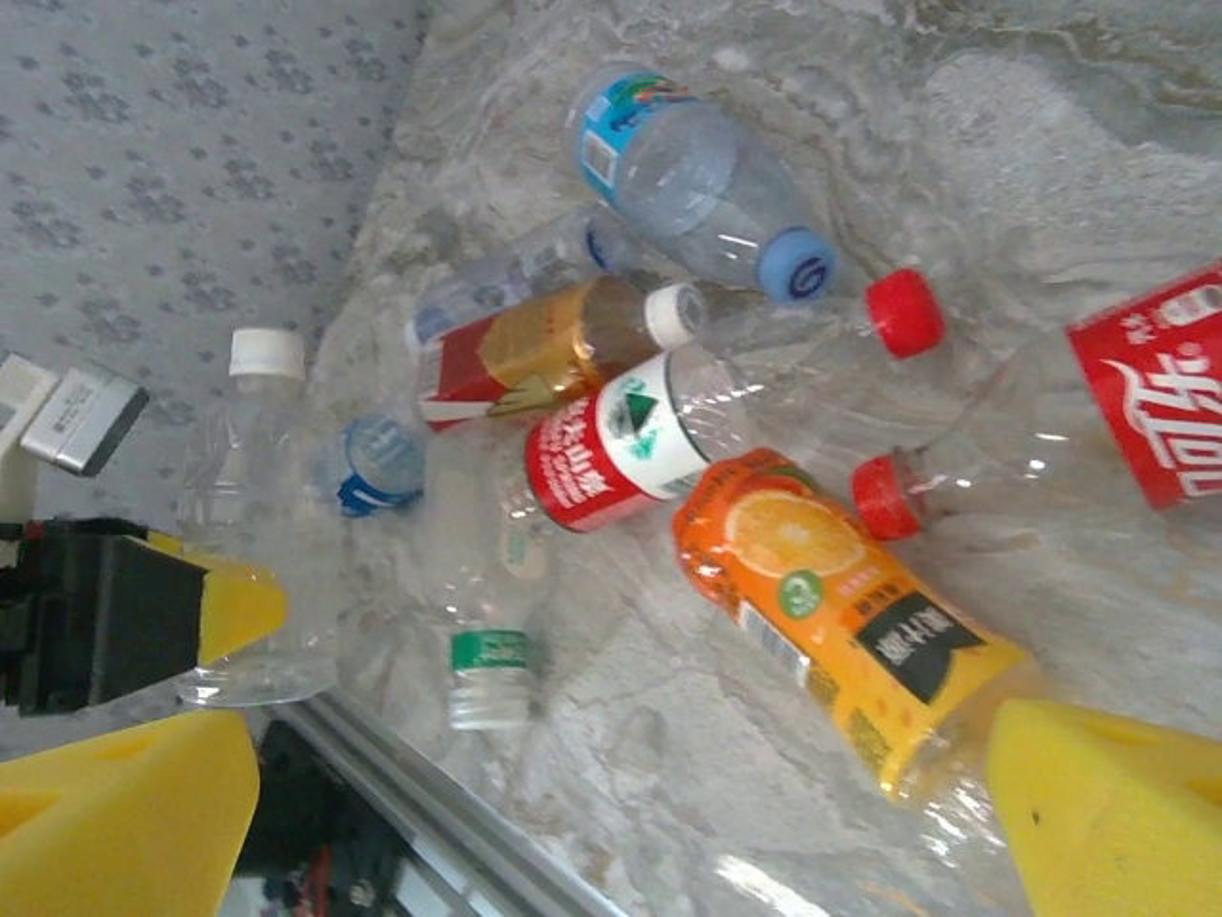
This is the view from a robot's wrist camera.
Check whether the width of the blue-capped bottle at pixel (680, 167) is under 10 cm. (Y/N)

Y

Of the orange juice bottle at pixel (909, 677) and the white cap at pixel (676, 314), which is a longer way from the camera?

the white cap

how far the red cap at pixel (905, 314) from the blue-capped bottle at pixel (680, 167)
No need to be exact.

14 cm

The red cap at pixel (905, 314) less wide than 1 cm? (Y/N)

N

